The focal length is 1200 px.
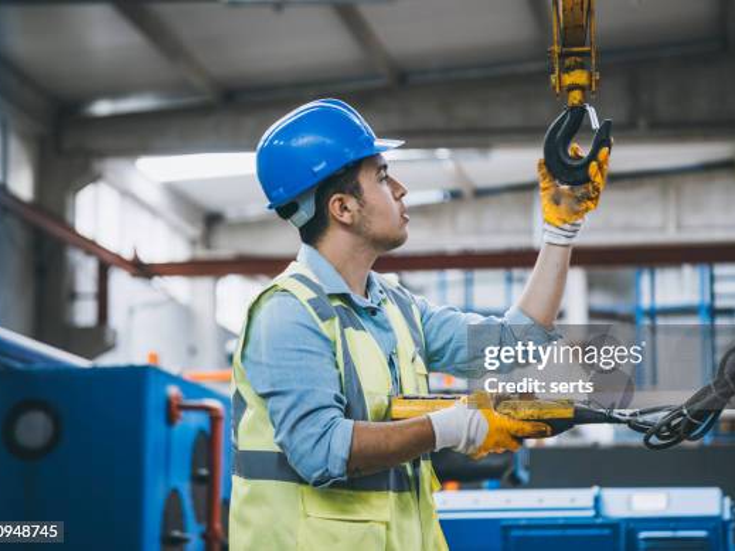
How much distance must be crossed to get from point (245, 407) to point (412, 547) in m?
0.44

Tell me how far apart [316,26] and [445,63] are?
168 centimetres

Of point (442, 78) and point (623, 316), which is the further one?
point (623, 316)

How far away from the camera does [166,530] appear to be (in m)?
3.77

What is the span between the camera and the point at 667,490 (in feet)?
12.3

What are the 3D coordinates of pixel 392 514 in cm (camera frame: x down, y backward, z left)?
(47, -236, -5)

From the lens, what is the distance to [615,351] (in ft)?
7.35

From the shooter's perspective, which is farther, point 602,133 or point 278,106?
point 278,106

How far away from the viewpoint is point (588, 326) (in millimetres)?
2311

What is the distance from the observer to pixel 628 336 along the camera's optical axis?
2.26 m

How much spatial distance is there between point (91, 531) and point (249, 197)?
13450mm

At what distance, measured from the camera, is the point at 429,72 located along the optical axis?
40.0 feet

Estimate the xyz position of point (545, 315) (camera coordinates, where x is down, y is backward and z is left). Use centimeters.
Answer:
(9, -262, -39)

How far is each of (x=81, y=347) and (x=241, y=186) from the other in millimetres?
4239

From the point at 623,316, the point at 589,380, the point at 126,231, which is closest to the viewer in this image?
the point at 589,380

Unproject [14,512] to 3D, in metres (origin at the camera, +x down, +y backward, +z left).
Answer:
(0.70, -3.59, 1.05)

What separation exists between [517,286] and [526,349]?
51.3ft

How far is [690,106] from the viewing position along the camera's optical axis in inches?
464

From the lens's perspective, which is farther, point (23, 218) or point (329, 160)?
point (23, 218)

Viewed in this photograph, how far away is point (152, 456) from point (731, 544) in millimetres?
1786

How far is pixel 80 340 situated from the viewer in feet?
41.1

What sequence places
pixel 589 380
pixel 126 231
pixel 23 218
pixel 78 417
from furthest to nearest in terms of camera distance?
pixel 126 231 > pixel 23 218 > pixel 78 417 > pixel 589 380

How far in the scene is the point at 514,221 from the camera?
1767 centimetres
